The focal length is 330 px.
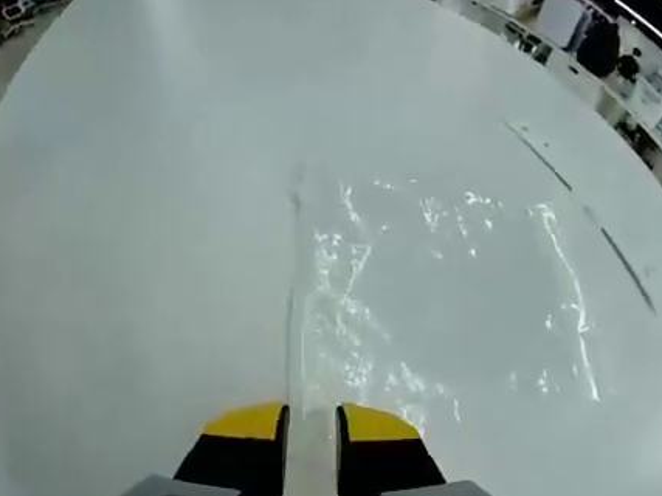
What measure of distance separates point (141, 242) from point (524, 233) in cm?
26.5

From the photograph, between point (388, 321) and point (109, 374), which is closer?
point (109, 374)

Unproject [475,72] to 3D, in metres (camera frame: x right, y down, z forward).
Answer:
(0.235, -0.279, 0.433)

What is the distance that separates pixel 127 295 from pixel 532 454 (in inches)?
9.16

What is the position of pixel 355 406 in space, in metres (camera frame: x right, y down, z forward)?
(0.009, 0.054, 0.102)

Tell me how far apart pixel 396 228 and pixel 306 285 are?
0.230ft

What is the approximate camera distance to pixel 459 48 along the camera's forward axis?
504 mm

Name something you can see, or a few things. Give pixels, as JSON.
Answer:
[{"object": "clear bag", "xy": [448, 284]}]

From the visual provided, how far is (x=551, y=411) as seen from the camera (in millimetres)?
145

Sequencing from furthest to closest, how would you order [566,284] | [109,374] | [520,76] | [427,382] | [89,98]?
[520,76], [89,98], [566,284], [427,382], [109,374]

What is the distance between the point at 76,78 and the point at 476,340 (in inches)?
17.60

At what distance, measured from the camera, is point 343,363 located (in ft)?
0.47

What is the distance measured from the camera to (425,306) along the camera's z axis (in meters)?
0.17

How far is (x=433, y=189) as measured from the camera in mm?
228

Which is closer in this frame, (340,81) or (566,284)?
(566,284)

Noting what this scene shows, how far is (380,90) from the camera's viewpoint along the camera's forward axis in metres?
0.31

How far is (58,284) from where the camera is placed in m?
0.13

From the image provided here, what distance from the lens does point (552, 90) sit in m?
0.54
